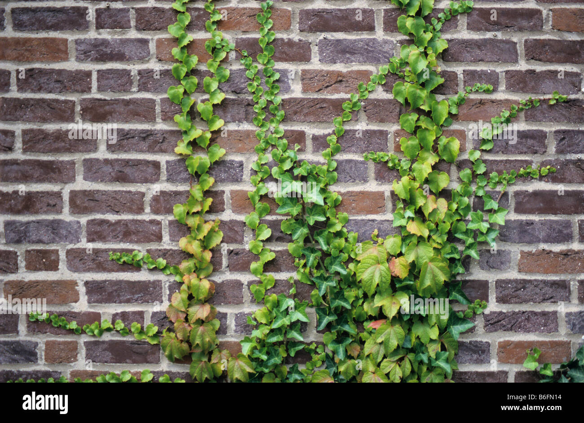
1. How much distance separates the camera from the weathered brick at pixel (480,50)? Measure in m. Digits only.
1.29
2. Determine whether the point at (212,264) is positioned at a distance of less than 0.7 meters from the camera.
No
3. What is the distance between the camera and the point at (552,87)? Measure in m. Digits only.
1.29
4. Check whether the distance from the camera to the point at (559,123) is below 3.1 meters.
Yes
5. From this vantage point, how far off is the point at (522,311)? Measure in m. Digits only.
1.29
